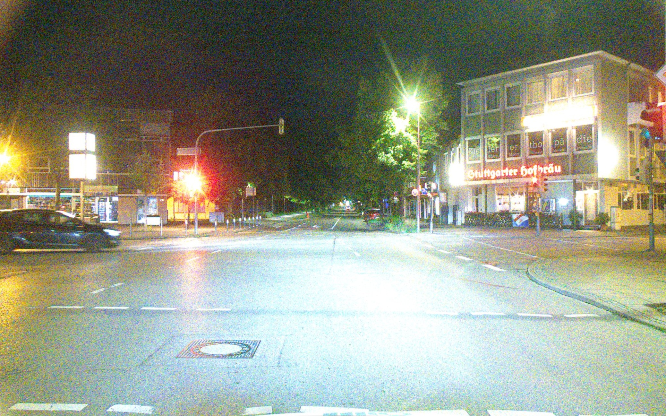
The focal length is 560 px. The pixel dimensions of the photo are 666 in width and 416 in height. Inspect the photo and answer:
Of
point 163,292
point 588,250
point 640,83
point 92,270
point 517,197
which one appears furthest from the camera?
point 517,197

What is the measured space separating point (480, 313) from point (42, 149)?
146 ft

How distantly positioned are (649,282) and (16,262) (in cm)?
1638

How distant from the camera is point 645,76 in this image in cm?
3759

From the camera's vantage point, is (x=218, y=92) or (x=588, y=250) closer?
(x=588, y=250)

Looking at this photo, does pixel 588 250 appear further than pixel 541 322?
Yes

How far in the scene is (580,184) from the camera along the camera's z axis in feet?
120

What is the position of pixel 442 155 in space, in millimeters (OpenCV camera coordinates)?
(9591, -4353, 51568)

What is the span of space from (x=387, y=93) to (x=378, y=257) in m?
26.4

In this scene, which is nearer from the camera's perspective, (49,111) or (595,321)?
(595,321)

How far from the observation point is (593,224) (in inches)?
1413

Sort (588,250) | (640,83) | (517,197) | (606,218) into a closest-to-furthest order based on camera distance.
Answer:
1. (588,250)
2. (606,218)
3. (640,83)
4. (517,197)

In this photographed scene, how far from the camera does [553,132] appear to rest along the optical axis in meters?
35.9

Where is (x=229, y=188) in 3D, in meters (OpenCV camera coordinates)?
(-11.44, -1.66, 58.92)

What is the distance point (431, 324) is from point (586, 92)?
103 feet

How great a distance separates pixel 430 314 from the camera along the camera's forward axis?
26.8 feet

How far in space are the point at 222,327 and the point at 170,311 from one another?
1.72 metres

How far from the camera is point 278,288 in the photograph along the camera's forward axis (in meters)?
10.6

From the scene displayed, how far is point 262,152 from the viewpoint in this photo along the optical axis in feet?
202

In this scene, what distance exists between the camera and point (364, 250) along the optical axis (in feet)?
69.6

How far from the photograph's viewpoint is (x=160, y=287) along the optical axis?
1069 cm

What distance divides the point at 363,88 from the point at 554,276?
30.1m

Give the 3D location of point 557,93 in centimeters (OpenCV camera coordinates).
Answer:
(1401, -682, 3585)
